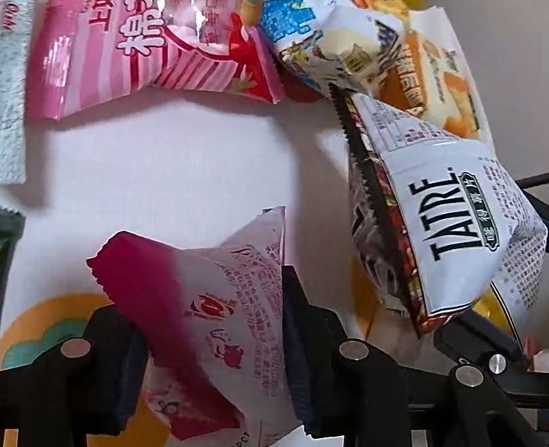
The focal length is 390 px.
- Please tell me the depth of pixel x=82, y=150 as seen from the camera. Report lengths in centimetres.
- 18.3 cm.
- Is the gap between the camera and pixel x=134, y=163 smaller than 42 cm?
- Yes.
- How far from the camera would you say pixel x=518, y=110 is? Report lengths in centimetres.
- 70.2 cm.
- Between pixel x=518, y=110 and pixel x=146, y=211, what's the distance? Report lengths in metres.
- 0.813 m.
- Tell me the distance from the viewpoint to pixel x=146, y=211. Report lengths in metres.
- 0.199 m.
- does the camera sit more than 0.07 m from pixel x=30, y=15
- Yes.
